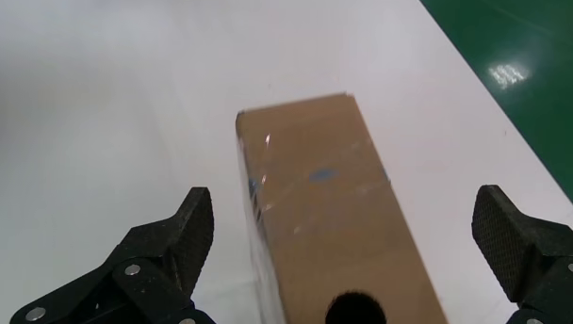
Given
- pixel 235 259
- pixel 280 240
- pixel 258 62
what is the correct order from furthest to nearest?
pixel 258 62 → pixel 235 259 → pixel 280 240

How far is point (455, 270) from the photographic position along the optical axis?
0.365 metres

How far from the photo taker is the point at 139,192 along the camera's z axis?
1.357 ft

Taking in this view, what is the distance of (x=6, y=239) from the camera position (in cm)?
39.3

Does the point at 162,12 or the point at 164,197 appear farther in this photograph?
the point at 162,12

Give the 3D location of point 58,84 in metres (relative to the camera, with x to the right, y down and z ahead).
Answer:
(-0.255, -0.087, 0.485)

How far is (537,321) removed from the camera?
7.6cm

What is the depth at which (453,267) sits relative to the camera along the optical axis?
36.6 cm

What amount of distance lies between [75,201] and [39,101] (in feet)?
0.460

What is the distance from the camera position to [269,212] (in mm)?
155

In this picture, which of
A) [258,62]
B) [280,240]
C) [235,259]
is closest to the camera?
[280,240]

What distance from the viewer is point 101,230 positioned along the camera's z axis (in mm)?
395

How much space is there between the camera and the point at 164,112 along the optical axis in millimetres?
462

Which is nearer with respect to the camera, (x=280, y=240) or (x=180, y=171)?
(x=280, y=240)

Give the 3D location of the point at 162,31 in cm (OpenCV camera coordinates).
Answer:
(-15.1, -16.0, 52.5)

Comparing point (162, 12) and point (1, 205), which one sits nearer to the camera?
point (1, 205)

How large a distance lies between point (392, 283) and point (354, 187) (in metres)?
0.039

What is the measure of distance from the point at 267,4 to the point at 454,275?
40.3cm

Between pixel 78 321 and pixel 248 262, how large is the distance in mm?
288

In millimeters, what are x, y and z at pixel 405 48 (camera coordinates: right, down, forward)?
(148, -141, 506)

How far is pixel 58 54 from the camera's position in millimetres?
510

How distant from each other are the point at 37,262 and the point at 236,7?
0.369 m

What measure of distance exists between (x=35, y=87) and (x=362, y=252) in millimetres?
472
